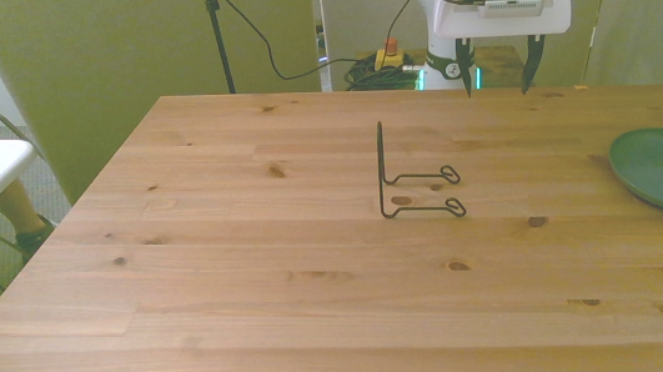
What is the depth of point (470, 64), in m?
0.744
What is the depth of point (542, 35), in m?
0.720
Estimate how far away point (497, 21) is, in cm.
70.5
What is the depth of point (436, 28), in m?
0.710
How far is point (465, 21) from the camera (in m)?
0.707
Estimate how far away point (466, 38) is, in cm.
72.5
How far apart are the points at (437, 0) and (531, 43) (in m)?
0.156
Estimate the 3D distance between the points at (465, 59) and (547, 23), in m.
0.127
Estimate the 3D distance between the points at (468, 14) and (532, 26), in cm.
9.5
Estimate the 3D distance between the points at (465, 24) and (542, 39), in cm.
12.0
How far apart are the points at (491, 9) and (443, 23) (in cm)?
7.0
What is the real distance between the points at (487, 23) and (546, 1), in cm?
8.6
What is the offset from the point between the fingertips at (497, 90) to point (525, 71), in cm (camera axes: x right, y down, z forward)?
3.7, -2.7, -2.1
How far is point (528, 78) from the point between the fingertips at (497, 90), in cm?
5.1
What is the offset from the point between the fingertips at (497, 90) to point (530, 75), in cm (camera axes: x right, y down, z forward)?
4.4, -2.1, -2.5
